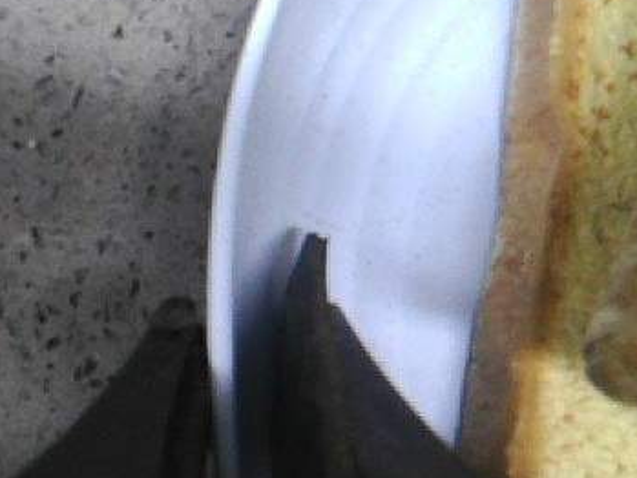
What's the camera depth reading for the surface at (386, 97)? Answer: 6 inches
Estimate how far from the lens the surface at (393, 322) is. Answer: 6 inches
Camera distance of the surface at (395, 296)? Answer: 6 inches
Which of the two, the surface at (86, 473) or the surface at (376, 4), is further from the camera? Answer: the surface at (376, 4)
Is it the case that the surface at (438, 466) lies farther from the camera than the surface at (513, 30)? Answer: nope
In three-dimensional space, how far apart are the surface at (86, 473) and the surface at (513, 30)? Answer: 5 inches
